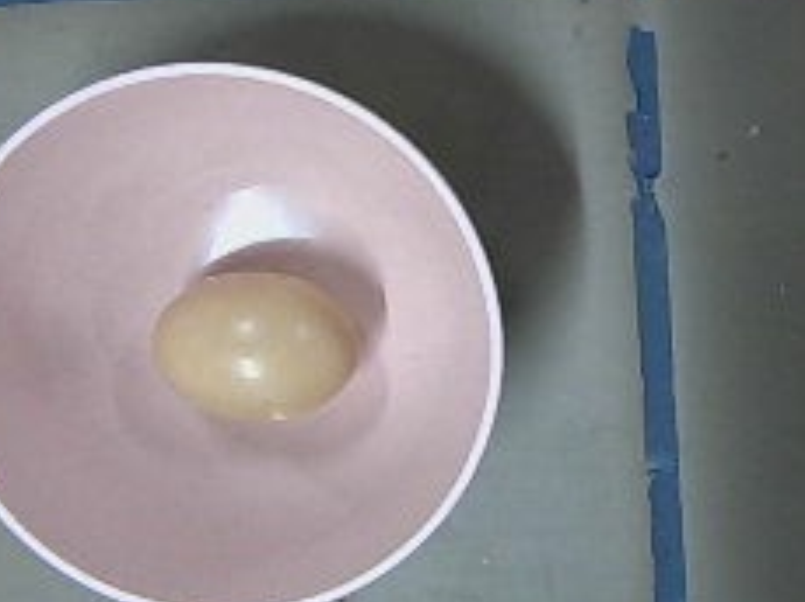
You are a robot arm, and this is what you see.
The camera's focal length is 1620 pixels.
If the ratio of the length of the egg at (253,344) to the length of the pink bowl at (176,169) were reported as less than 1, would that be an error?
No

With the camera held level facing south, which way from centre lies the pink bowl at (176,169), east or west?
East

